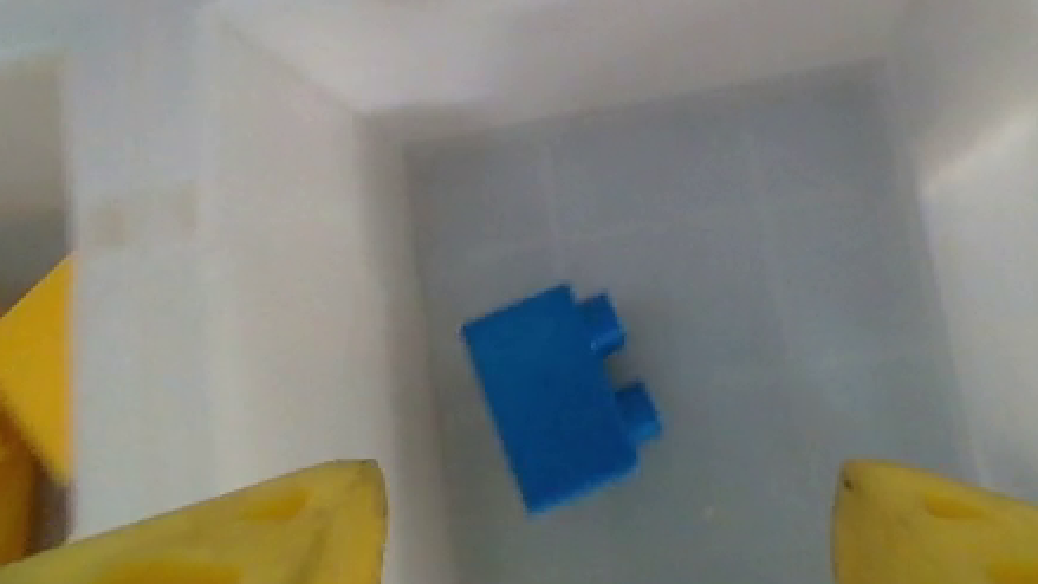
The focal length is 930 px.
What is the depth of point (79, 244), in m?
0.116
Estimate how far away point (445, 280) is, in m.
0.187
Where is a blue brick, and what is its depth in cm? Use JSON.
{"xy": [556, 400], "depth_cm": 15.0}
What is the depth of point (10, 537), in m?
0.175
